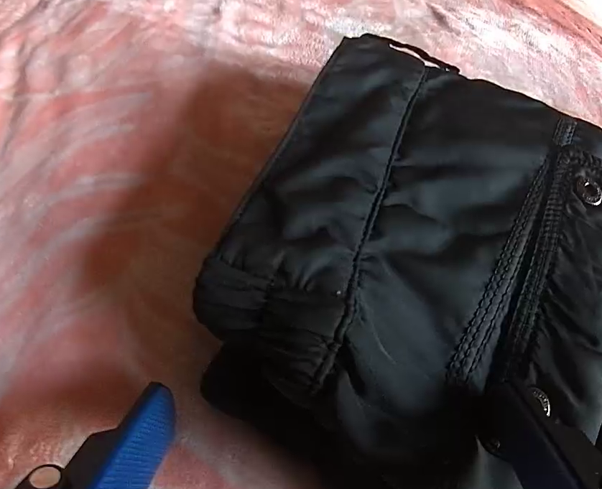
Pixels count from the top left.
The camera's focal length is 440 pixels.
Please tell me the depth of point <543, 423> as seen from the camera. Report lengths in cm. Leave out the unit.
=> 7.8
point <525, 432> or point <290, 295> nearer to camera
=> point <525, 432>
I'm trying to tell which is farther from the camera, point <315, 267> or point <446, 199>.
=> point <446, 199>
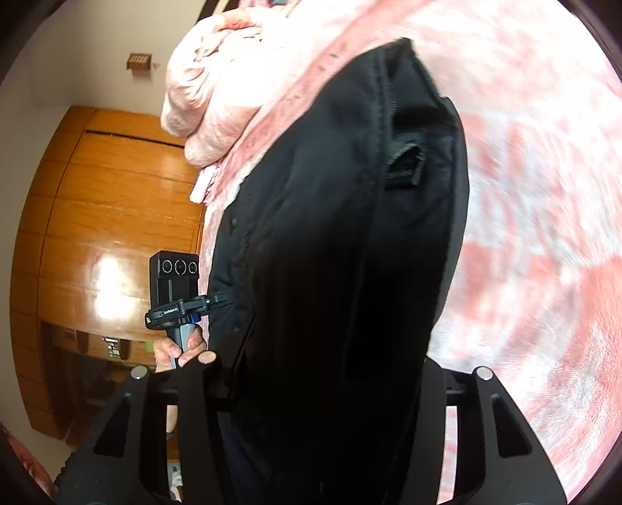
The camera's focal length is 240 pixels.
Please tell me the depth of point <213, 156> as seen from the camera. Report lengths in cm. Leave out the unit.
=> 89.5
point <107, 248> or point <500, 345> nearer to camera
=> point <500, 345>
I'm trying to tell which is farther from the camera, point <491, 329> or point <184, 173>.
=> point <184, 173>
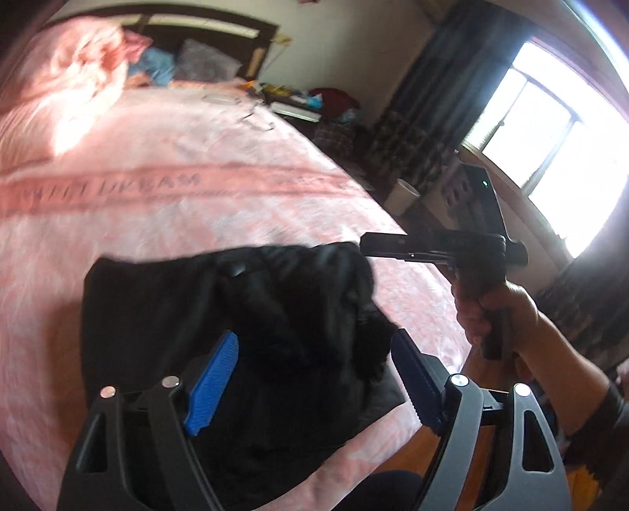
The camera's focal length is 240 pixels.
Please tell me the depth of point <429, 149> as seen from the camera. Report lengths in cm. Leave out the unit.
=> 198.0
point <144, 381> or point <160, 130> nearer to camera
=> point <144, 381>
I'm trying to tell which is farther from the camera, point <422, 388> or point <170, 223>.
=> point <170, 223>
